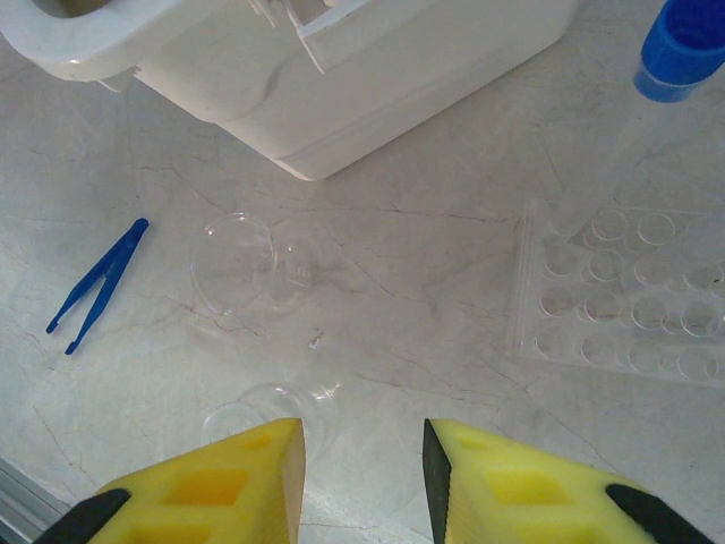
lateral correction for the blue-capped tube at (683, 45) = 2.4 inches to the right.
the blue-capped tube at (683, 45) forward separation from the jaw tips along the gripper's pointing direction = 1.0 inches.
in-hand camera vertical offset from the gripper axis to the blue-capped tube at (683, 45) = 2.9 inches up.
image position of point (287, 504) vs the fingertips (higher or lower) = Lower.
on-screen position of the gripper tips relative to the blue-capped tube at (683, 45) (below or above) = Below.
